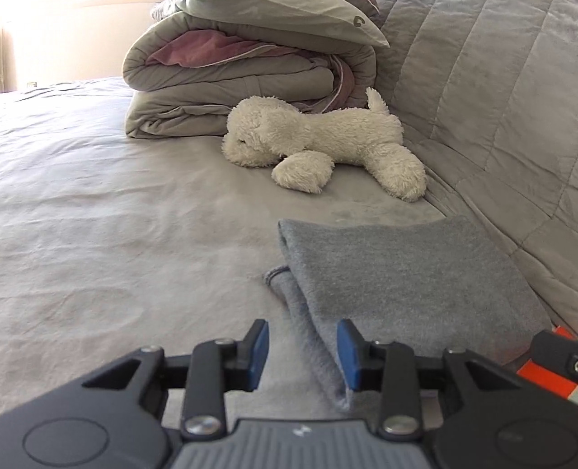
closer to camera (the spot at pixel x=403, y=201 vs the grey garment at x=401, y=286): grey garment at x=401, y=286
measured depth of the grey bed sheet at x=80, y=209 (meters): 0.366
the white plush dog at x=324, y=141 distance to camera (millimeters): 500
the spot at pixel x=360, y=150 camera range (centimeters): 50.5
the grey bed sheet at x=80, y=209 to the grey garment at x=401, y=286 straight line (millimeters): 375
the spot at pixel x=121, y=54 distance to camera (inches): 75.8
